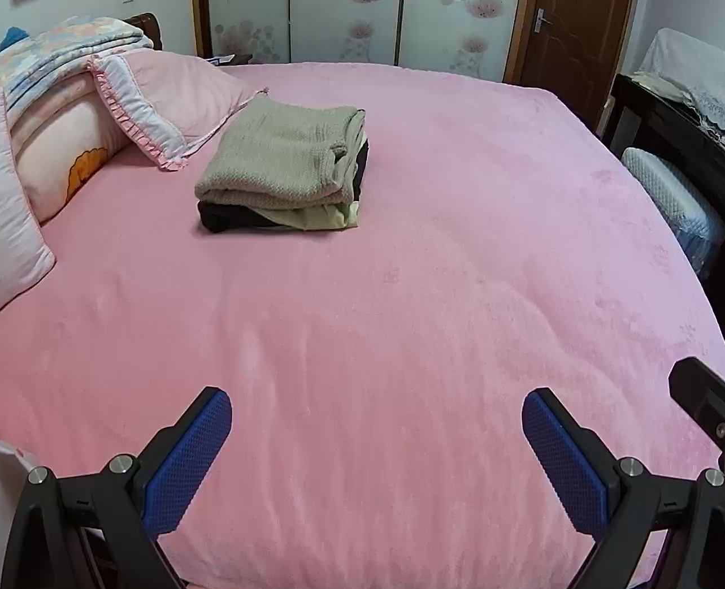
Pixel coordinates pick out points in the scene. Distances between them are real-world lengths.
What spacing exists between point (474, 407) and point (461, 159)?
0.567m

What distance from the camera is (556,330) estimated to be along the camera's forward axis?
0.405 metres

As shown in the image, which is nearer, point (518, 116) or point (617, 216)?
point (617, 216)

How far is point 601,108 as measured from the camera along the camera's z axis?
87.60 inches

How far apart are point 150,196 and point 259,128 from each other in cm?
28.0

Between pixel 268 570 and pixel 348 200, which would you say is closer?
pixel 268 570

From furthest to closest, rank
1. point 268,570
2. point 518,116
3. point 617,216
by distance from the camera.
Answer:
point 518,116
point 617,216
point 268,570

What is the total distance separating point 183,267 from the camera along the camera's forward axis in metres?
0.470

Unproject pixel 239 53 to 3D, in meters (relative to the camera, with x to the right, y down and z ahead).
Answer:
(-0.876, -1.674, 1.897)

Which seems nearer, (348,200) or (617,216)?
(348,200)

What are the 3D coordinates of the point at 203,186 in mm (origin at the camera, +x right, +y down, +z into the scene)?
(-244, -163, 474)

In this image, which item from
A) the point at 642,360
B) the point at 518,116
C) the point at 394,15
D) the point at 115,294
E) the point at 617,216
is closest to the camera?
the point at 642,360

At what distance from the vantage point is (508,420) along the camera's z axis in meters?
0.325

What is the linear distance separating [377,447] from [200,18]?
268.0cm

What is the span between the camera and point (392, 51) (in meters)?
1.795

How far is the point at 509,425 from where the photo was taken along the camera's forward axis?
1.054ft

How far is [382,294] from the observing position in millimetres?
440

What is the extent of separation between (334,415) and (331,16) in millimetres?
2279

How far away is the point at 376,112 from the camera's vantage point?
2.939ft

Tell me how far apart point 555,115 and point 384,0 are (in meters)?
1.352

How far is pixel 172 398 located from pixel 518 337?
41.6 cm

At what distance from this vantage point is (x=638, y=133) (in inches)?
58.23

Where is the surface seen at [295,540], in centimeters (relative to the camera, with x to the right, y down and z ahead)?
(-6.2, 22.2, 25.3)
